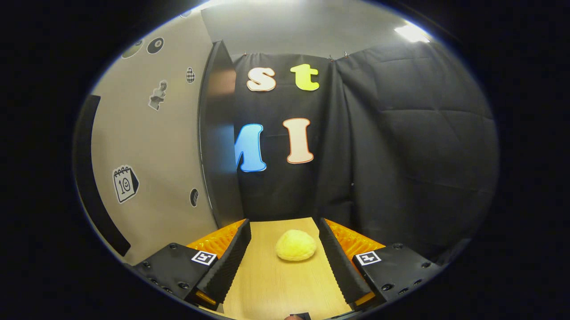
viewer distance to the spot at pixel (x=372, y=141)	701 mm
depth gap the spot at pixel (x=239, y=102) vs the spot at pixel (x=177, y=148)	560 mm
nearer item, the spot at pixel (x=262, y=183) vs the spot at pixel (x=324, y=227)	the spot at pixel (x=324, y=227)
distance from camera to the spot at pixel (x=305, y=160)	854 mm
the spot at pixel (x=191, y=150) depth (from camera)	266 mm
